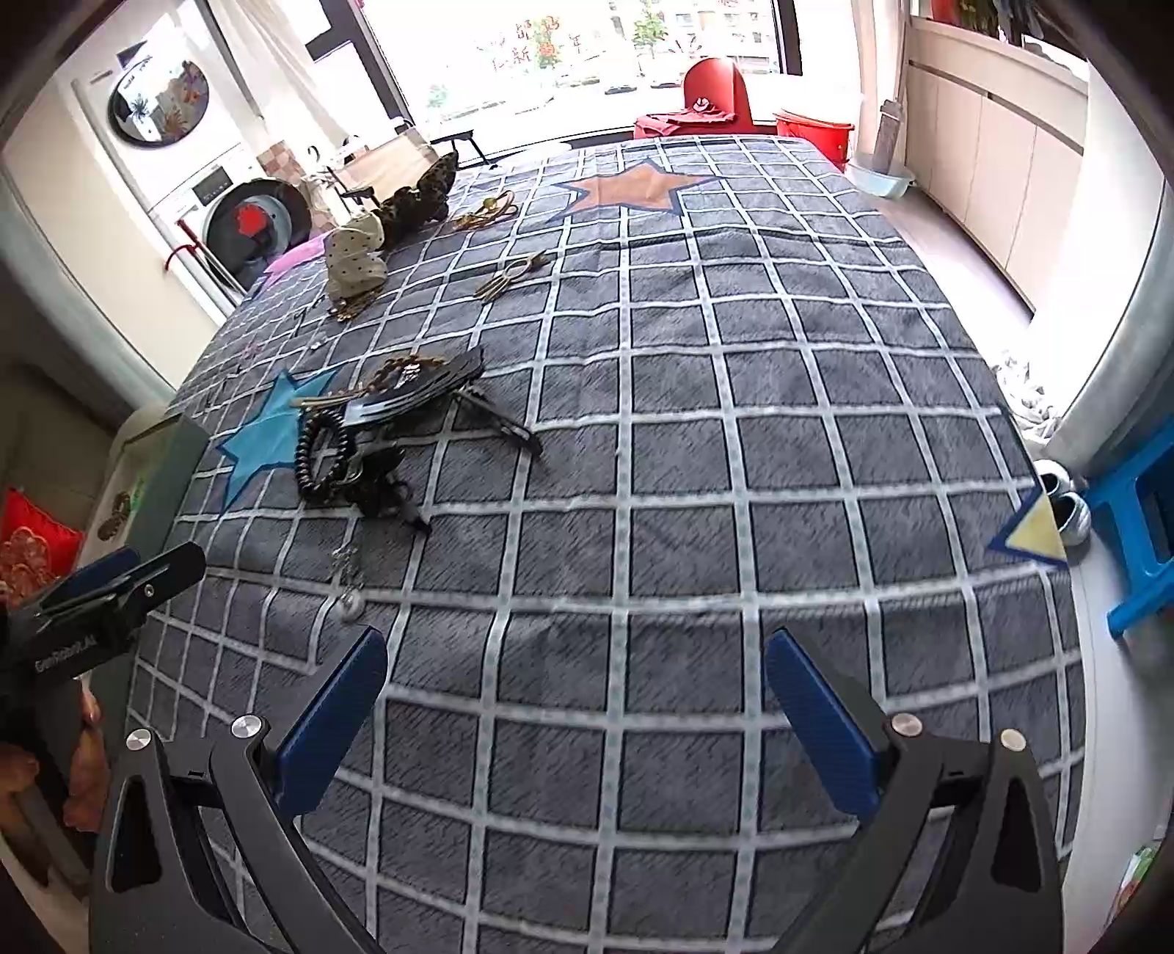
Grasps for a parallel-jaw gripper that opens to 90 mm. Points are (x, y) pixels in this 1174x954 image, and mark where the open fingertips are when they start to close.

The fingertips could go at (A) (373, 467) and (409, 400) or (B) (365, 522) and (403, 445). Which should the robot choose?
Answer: B

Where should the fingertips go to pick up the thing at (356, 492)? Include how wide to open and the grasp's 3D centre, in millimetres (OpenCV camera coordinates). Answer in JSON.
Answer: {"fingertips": [[370, 528], [416, 442]], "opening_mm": 47, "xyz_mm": [-83, -8, 195]}

